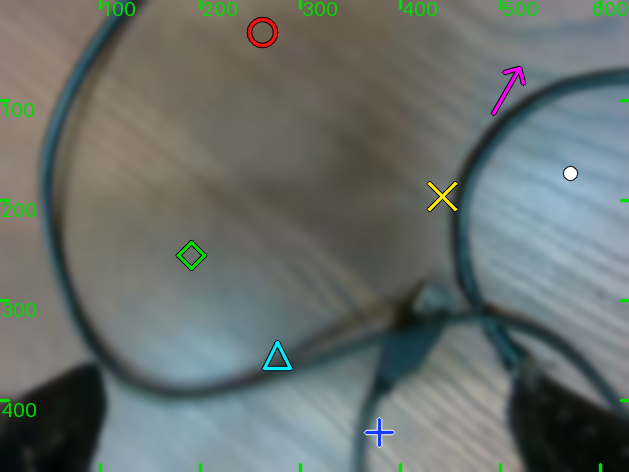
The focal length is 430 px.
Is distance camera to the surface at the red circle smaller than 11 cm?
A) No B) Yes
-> A) No
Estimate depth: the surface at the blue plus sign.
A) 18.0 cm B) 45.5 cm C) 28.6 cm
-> A) 18.0 cm
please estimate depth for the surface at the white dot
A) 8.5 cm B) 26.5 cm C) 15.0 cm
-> C) 15.0 cm
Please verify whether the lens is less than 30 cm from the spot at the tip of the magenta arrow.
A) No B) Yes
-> B) Yes
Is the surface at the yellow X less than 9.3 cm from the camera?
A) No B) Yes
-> A) No
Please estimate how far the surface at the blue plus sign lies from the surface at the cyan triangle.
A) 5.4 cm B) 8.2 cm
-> A) 5.4 cm
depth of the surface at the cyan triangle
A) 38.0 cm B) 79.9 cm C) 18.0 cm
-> C) 18.0 cm
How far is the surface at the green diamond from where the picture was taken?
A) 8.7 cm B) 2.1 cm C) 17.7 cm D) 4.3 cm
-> C) 17.7 cm
